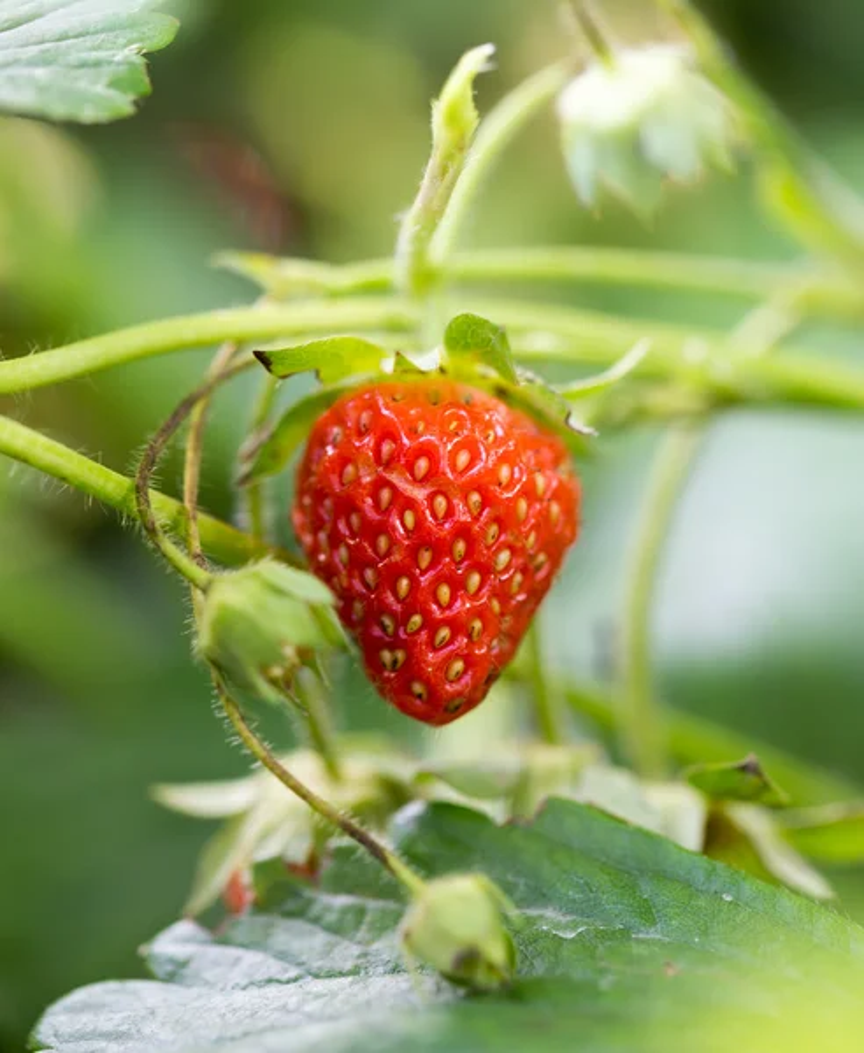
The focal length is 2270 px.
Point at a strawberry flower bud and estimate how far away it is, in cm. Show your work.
Position in the image: (643, 125)
Opposite edges: (564, 153), (724, 97)
Span in the image = sqrt((724 - 564)^2 + (153 - 97)^2) = 170 px
Physical span ≈ 1.2 cm
Distance = focal length * physical span / span in the image = 2270 * 1.2 / 170 = 16.0 cm
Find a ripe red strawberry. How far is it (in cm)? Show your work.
Position in the image: (434, 534)
Opposite edges: (420, 383), (452, 716)
Span in the image = sqrt((452 - 420)^2 + (716 - 383)^2) = 335 px
Physical span ≈ 2.1 cm
Distance = focal length * physical span / span in the image = 2270 * 2.1 / 335 = 14.2 cm
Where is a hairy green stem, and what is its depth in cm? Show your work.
Position in the image: (599, 272)
Opposite edges: (241, 272), (863, 293)
Span in the image = sqrt((863 - 241)^2 + (293 - 272)^2) = 622 px
Physical span ≈ 5.0 cm
Distance = focal length * physical span / span in the image = 2270 * 5.0 / 622 = 18.2 cm
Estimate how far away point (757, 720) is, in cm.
22.9
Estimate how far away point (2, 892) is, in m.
0.22
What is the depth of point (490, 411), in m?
0.14
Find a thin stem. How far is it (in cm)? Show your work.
Position in the image: (641, 602)
Opposite edges: (638, 771), (673, 427)
Span in the image = sqrt((673 - 638)^2 + (771 - 427)^2) = 346 px
Physical span ≈ 2.7 cm
Distance = focal length * physical span / span in the image = 2270 * 2.7 / 346 = 17.7 cm
